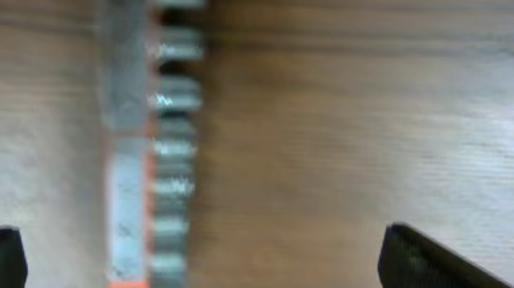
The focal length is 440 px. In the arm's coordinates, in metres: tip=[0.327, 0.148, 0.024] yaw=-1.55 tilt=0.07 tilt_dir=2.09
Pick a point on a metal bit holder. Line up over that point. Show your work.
Metal bit holder: at (148, 100)
Going straight down, the gripper lands at: (209, 164)
Offset right in the image ≈ -0.013 m
Offset up in the image ≈ 0.027 m
Image right, in the arm's axes = (cos(yaw), sin(yaw)) = (cos(-1.55), sin(-1.55)) = (0.021, -1.000)
Image up, in the arm's axes = (-sin(yaw), cos(yaw)) = (1.000, 0.021)
Move = offset right · image right + offset up · image up = -0.013 · (0.021, -1.000) + 0.027 · (1.000, 0.021) = (0.027, 0.014) m
Goal = tip + move = (0.327, 0.148) + (0.027, 0.014) = (0.354, 0.162) m
Length of the move = √(0.027² + 0.014²) = 0.030 m
Already lined up (within 0.02 m)? 0.030 ≥ 0.02, so no
